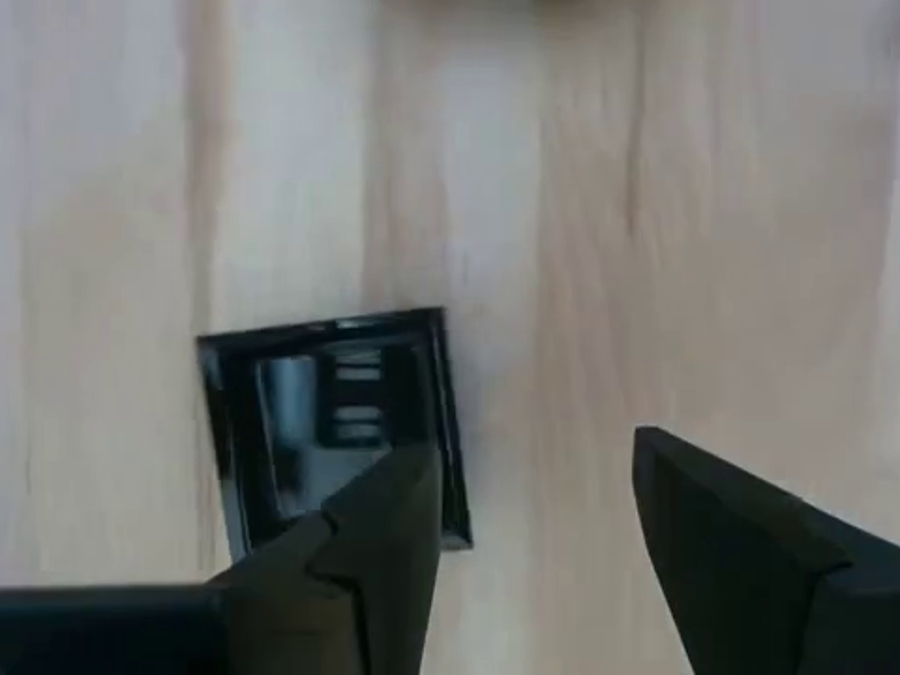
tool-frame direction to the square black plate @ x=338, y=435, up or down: down
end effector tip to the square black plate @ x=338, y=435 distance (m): 0.071
